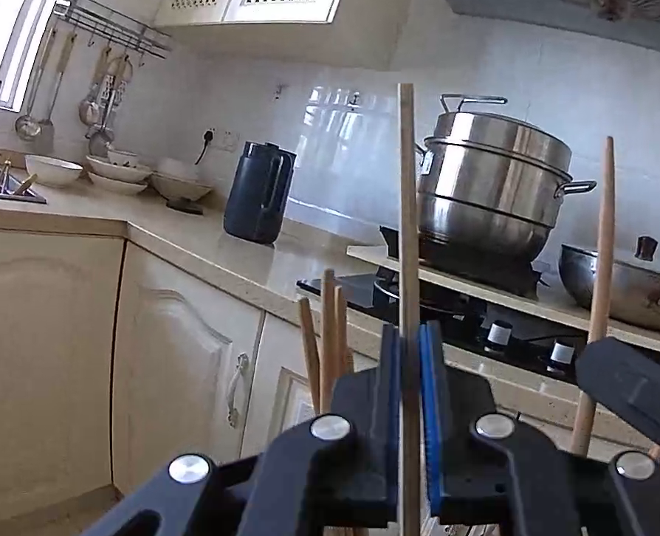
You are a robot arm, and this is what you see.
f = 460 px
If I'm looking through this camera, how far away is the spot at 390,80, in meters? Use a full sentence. The z-distance from the camera to the spot at 390,80 is 1.230m.
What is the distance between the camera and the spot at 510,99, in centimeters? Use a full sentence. The estimated depth of the spot at 510,99 from the camera is 105.2cm.
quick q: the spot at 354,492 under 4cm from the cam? No.
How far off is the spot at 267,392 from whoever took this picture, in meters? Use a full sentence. The spot at 267,392 appears at a camera distance of 0.721m.
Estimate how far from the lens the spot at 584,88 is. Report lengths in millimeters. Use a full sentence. In this image, the depth of the spot at 584,88 is roughly 946mm.
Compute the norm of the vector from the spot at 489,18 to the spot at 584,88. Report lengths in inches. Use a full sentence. The direct distance between the spot at 489,18 and the spot at 584,88 works out to 13.3in.
